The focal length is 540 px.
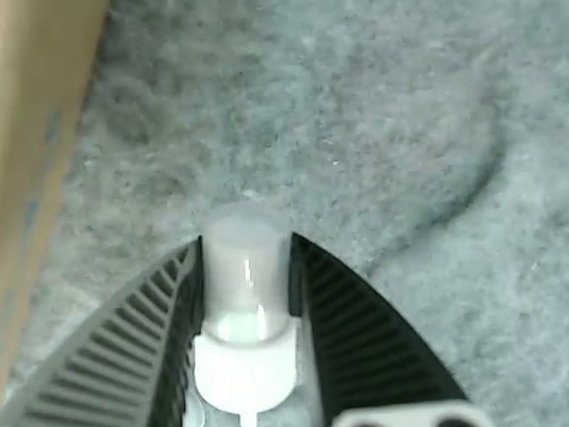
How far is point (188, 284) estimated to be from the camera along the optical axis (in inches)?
4.37

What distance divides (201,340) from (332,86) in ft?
0.22

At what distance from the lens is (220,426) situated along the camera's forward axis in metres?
0.19

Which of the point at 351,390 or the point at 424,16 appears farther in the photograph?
the point at 424,16

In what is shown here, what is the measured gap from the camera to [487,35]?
4.98 inches

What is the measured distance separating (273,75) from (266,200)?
0.04 meters

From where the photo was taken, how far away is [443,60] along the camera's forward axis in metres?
0.13

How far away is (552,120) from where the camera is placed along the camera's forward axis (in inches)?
5.38

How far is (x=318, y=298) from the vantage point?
0.11m

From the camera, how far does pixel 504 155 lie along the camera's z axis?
0.14 m

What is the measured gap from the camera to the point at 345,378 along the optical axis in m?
0.09

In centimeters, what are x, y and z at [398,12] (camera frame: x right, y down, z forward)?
(2.6, -4.6, 12.3)

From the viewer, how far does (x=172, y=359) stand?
0.316 ft

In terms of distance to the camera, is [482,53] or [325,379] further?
[482,53]

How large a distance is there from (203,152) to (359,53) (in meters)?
0.05

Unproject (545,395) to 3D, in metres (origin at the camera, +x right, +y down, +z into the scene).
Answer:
(0.086, 0.060, 0.183)

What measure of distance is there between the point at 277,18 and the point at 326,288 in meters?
0.06

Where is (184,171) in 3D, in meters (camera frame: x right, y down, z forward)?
(-0.026, -0.011, 0.142)

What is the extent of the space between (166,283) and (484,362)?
0.12m

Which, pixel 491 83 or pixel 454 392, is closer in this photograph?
pixel 454 392

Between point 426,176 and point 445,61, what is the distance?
3.0 centimetres
